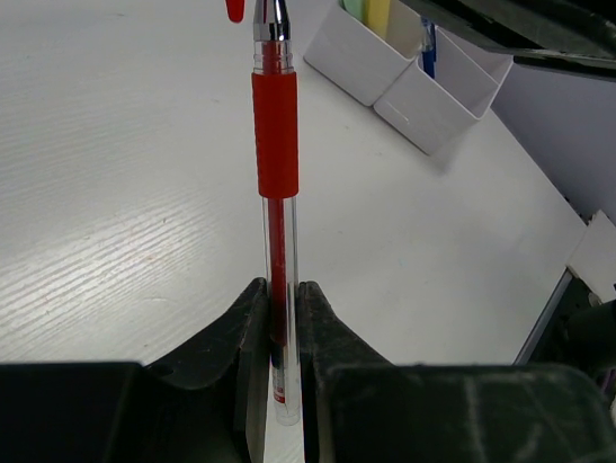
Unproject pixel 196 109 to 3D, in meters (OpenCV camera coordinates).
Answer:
(-0.092, -0.100, 0.362)

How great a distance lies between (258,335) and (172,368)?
3.5 centimetres

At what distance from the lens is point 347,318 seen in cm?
33.8

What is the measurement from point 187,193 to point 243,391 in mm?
256

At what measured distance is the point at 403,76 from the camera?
0.444m

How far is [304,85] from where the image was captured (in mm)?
451

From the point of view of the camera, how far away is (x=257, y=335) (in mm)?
105

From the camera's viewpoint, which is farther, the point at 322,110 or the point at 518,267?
the point at 518,267

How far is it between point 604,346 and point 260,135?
453 mm

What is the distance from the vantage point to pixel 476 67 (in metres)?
0.458

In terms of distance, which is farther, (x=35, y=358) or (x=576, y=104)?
(x=576, y=104)

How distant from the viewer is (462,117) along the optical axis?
45.2 centimetres

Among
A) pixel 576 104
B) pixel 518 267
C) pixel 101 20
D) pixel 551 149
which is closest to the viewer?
pixel 101 20

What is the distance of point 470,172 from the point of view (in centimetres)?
53.1

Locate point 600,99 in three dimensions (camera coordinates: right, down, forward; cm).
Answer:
(40.6, -18.2, 61.3)

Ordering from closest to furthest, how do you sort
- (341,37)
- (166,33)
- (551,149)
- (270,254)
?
(270,254) < (166,33) < (341,37) < (551,149)

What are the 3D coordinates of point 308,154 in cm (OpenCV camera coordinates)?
(0.0, -6.9, 40.3)

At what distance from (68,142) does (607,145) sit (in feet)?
2.234

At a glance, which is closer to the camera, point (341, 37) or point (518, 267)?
point (341, 37)

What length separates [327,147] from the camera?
1.386 ft

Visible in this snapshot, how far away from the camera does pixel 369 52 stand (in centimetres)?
43.7

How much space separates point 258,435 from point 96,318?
17.8 centimetres

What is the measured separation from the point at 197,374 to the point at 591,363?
0.483 meters
